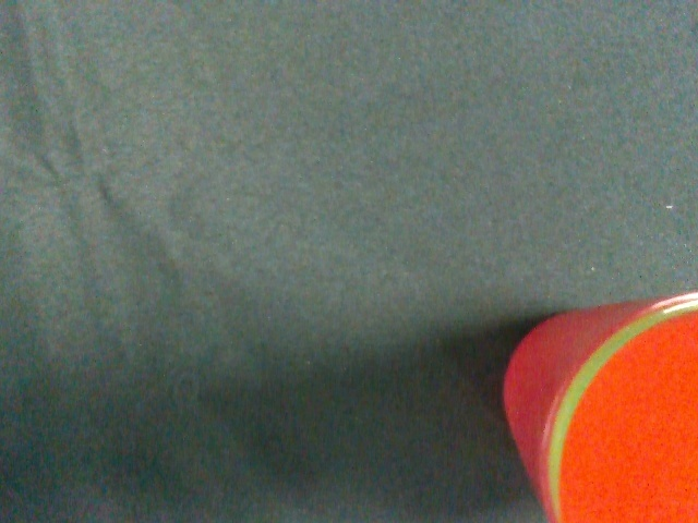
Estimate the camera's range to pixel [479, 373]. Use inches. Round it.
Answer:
9 inches.
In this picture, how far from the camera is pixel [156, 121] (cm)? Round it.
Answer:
23 centimeters.
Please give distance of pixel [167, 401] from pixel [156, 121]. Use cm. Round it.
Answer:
10 centimeters.
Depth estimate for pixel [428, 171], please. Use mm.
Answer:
229 millimeters.
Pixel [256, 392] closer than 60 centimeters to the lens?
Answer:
Yes.
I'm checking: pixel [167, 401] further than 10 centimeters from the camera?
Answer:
Yes.
